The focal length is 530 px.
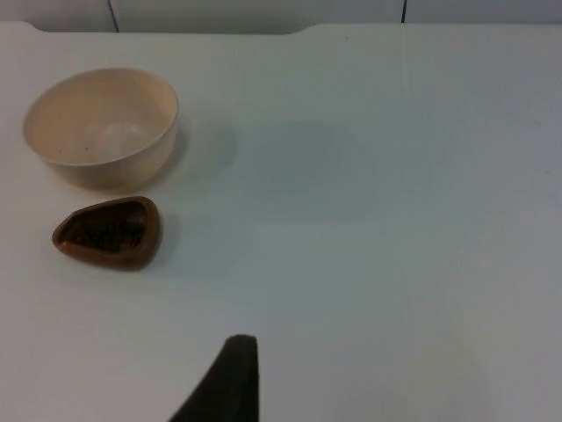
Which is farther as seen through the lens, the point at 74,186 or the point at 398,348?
the point at 74,186

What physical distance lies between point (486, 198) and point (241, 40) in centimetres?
38.7

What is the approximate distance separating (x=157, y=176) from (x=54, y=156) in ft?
0.33

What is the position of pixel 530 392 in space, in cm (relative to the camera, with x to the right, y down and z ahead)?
(18.2, 12.1, 39.2)

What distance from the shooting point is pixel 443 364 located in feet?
1.34

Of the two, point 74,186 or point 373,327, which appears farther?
point 74,186

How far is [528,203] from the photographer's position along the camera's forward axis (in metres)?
0.51

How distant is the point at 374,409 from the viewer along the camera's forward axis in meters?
0.39

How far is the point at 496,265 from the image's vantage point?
466mm

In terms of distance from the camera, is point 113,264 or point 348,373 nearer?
point 348,373

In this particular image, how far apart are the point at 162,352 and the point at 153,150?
0.19 meters

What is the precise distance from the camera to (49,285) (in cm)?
47.4

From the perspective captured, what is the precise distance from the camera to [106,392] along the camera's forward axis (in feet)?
1.34

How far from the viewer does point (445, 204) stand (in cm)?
51.3

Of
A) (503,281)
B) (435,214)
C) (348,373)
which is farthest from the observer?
(435,214)

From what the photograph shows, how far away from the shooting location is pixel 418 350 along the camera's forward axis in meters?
0.42

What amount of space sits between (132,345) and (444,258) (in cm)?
27.5

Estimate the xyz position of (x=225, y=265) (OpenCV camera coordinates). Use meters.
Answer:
(-0.049, 0.036, 0.479)

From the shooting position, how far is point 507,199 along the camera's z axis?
1.686 feet

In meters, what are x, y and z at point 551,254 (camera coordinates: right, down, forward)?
(0.236, 0.024, 0.470)

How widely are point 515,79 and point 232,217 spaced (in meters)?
0.38

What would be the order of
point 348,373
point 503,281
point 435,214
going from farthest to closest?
point 435,214 → point 503,281 → point 348,373

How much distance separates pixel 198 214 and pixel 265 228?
0.07 metres
